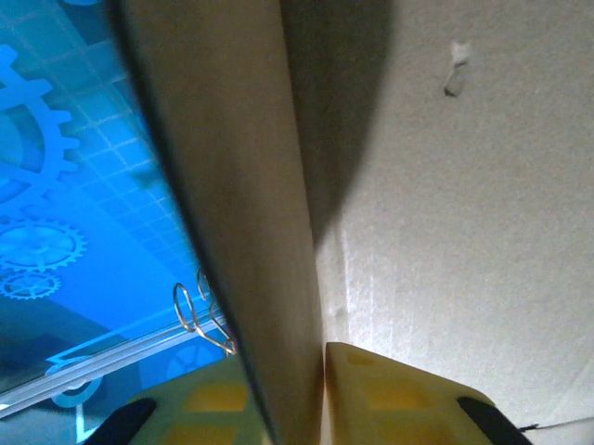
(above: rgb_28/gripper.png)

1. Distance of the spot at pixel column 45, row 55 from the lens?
The depth is 0.326 metres.
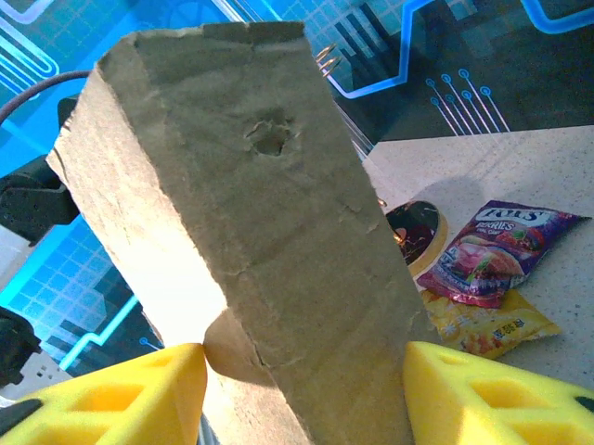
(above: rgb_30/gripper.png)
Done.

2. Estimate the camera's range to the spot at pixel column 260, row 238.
Maybe 0.076 metres.
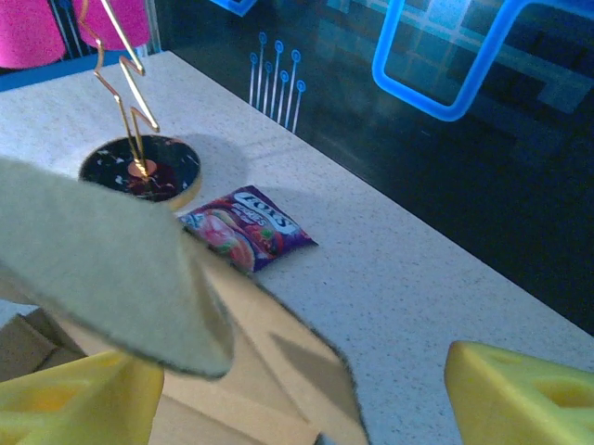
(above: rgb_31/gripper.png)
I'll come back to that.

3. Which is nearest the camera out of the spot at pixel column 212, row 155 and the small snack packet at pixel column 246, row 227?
It looks like the small snack packet at pixel column 246, row 227 is nearer.
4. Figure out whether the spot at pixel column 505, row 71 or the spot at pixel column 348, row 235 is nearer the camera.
The spot at pixel column 505, row 71 is the nearer one.
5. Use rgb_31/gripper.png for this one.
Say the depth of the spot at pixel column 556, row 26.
Looks like 0.314 metres.
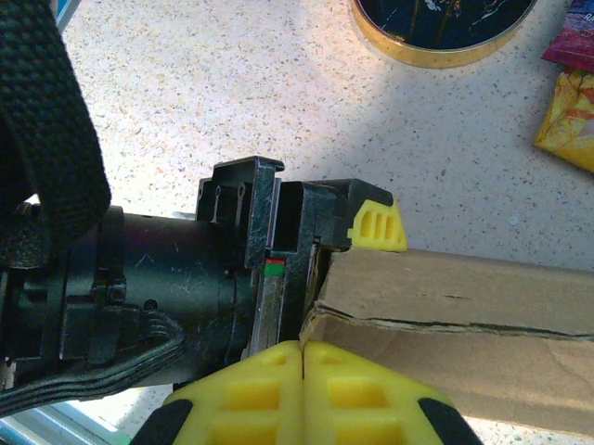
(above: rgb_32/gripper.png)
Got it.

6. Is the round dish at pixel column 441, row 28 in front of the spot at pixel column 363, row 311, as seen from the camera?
no
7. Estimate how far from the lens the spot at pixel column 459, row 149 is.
Depth: 0.292 metres.
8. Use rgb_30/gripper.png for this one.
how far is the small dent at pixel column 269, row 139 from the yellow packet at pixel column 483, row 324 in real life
That's roughly 0.386 metres.
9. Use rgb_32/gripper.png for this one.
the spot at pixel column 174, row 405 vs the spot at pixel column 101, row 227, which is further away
The spot at pixel column 101, row 227 sits farther back.
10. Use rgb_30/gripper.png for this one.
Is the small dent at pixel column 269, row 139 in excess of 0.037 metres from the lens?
yes
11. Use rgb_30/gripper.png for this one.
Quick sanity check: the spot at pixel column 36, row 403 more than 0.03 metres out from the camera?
yes
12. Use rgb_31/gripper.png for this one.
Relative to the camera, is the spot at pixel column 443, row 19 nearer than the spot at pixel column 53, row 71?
yes
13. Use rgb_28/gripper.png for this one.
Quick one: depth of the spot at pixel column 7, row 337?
0.657 metres from the camera.
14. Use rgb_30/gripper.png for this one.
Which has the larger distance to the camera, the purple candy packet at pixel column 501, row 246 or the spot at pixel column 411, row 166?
The spot at pixel column 411, row 166, I'd say.
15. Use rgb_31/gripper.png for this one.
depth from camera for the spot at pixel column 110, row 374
0.073 metres.
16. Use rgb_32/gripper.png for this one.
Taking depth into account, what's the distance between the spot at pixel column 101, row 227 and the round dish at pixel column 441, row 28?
roughly 0.301 metres
